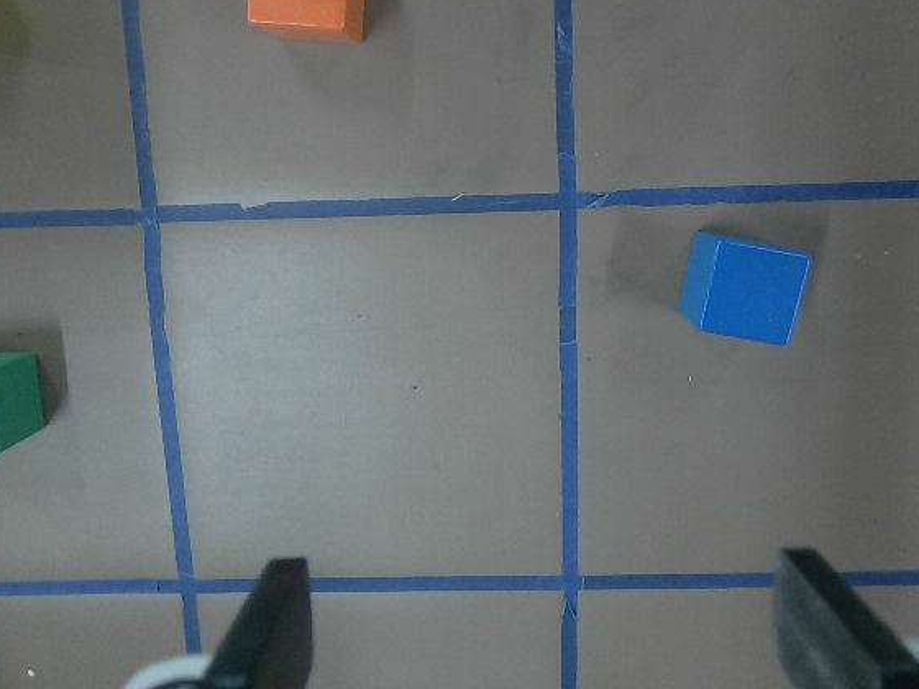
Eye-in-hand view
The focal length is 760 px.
**Question:** Judging by the image, how wide do you think the blue block is?
**Answer:** Approximately 6.0 centimeters

